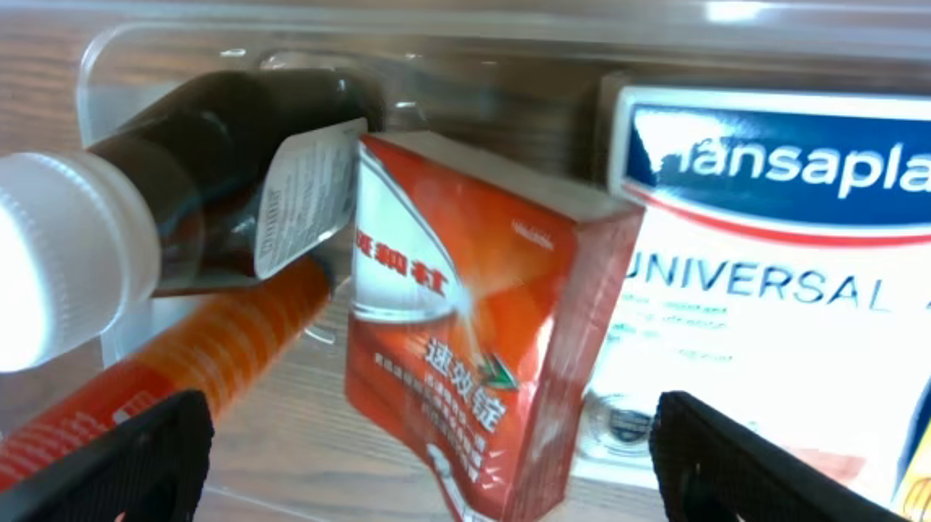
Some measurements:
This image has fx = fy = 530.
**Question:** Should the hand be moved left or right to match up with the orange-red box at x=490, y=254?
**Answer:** Right.

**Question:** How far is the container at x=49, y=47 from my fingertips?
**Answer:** 19 cm.

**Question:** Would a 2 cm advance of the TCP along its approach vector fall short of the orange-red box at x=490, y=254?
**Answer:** Yes.

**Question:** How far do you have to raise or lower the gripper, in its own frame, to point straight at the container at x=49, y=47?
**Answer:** 5 cm up.

